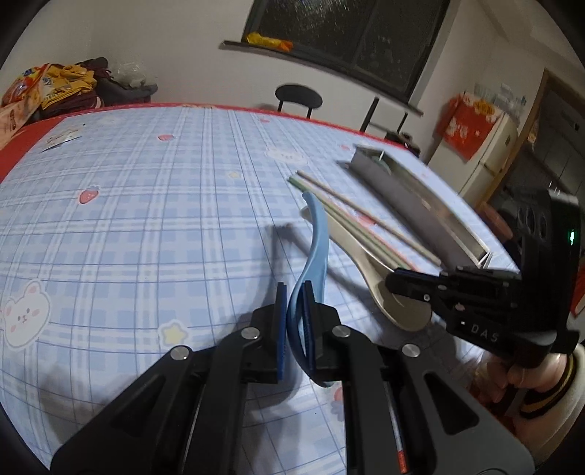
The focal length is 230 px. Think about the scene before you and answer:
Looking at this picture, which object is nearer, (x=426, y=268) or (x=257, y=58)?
(x=426, y=268)

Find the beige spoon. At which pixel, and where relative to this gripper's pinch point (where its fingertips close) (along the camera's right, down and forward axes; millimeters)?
(384, 289), offset (77, 11, 44)

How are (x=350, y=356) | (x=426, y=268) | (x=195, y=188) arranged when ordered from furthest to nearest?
(x=426, y=268) > (x=195, y=188) > (x=350, y=356)

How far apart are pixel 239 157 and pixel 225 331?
231 mm

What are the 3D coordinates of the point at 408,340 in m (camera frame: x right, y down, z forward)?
(0.097, 0.089, 0.156)

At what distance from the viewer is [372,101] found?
1.298 m

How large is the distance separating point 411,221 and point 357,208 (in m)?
0.092

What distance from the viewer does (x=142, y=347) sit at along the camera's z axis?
3.89 inches

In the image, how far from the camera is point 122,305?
0.362 ft

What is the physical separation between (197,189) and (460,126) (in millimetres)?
2050

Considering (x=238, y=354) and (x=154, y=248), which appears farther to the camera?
(x=154, y=248)

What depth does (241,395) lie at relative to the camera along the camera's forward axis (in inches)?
2.10

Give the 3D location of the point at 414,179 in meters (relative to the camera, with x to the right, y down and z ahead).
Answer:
(0.218, -0.099, 0.352)

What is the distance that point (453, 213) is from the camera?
0.982ft

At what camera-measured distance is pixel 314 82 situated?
3.615ft

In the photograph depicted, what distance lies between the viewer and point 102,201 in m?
0.160

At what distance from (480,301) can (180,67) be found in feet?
4.319

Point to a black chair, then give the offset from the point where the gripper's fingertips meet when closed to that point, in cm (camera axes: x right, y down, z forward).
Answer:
(298, 99), offset (3.1, -71.9, 86.1)

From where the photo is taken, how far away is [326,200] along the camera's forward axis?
26.4 cm

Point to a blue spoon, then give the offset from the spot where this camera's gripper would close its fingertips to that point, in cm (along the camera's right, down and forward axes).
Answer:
(317, 241), offset (1.6, -3.0, 1.2)

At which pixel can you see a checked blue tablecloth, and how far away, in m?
[146,219], 0.166 m
